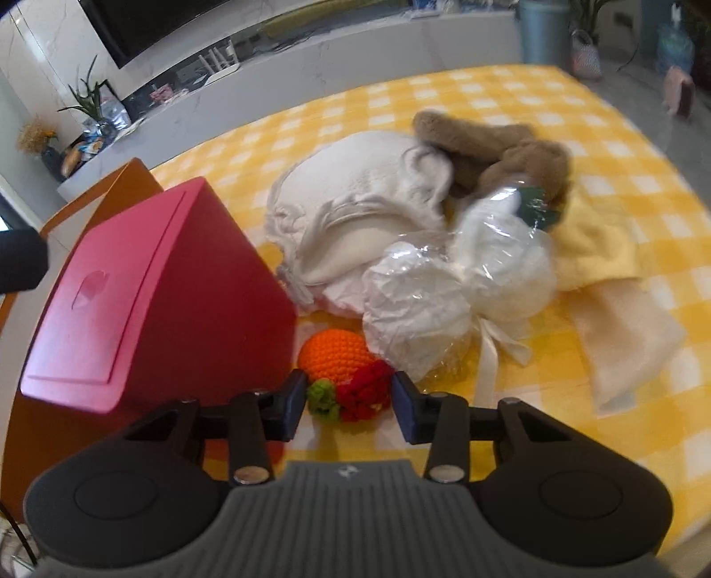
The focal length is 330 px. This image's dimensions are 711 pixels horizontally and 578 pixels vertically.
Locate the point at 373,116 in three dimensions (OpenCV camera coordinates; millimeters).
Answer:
(24, -216, 351)

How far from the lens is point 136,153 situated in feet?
5.14

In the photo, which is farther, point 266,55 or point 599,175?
point 266,55

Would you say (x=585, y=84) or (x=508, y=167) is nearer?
(x=508, y=167)

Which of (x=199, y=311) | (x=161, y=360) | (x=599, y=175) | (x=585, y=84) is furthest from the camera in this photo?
(x=585, y=84)

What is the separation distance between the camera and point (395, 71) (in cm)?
127.9

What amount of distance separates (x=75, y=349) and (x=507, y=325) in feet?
0.68

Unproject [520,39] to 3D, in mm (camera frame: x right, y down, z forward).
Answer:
(782, -1211, 1045)

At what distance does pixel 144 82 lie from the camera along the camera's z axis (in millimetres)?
1395

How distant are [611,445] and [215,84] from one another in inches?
72.24

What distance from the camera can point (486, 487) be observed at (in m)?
0.05

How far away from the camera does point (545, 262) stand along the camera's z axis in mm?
144

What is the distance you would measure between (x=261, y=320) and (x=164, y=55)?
80.87 inches

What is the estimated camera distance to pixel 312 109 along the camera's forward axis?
0.41 meters

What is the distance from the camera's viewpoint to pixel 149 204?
5.72 inches

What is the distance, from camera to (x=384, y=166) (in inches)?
7.33

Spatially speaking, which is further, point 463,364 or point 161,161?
point 161,161

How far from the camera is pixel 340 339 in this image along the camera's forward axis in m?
0.17

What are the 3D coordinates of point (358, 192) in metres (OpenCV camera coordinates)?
(0.004, -0.059, 0.178)

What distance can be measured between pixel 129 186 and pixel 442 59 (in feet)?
5.07

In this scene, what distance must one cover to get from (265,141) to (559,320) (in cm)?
39.2

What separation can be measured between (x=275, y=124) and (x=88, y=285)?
1.246 ft

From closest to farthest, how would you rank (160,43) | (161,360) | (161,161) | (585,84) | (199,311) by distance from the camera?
(161,360) → (199,311) → (585,84) → (160,43) → (161,161)
